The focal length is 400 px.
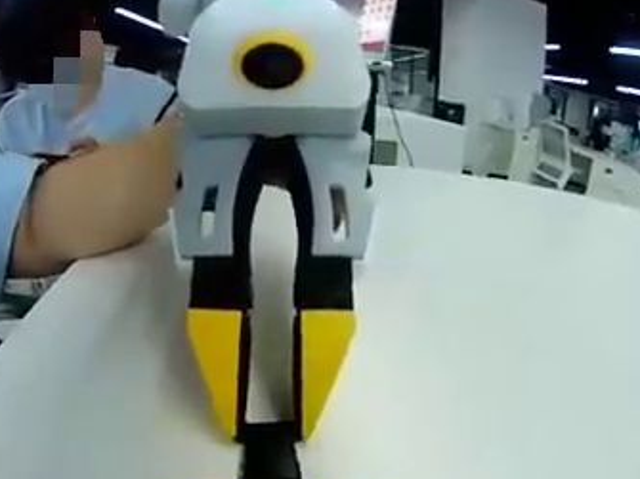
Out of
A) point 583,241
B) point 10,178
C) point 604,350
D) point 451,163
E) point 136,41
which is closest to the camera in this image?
point 604,350

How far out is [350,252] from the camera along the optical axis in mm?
156

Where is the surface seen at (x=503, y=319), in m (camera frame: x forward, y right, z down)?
(0.242, 0.120, 0.047)

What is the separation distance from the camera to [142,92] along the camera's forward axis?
2.499 ft

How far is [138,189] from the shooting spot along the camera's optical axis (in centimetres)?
27.6

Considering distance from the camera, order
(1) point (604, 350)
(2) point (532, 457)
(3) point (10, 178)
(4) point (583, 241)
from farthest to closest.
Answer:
1. (4) point (583, 241)
2. (3) point (10, 178)
3. (1) point (604, 350)
4. (2) point (532, 457)

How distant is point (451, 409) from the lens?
6.47 inches

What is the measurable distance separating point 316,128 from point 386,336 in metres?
0.116

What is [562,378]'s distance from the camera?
0.614ft

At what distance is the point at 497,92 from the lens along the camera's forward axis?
3.744 m

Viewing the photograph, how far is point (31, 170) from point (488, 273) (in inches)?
14.63

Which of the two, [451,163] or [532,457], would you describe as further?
[451,163]

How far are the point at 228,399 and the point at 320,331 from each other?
4.1cm

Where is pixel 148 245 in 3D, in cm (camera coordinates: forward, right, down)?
(31.7, -14.1, 0.1)

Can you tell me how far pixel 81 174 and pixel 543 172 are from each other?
321.0 cm

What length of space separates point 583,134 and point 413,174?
4.664 meters

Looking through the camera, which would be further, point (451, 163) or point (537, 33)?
point (537, 33)

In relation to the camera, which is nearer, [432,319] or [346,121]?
[346,121]

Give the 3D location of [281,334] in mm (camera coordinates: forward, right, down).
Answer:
(208, -20, 50)

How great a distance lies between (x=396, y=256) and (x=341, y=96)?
0.191 m

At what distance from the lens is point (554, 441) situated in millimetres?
145

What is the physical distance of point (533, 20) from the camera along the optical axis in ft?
11.092

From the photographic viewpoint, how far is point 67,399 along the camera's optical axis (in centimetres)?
14.7
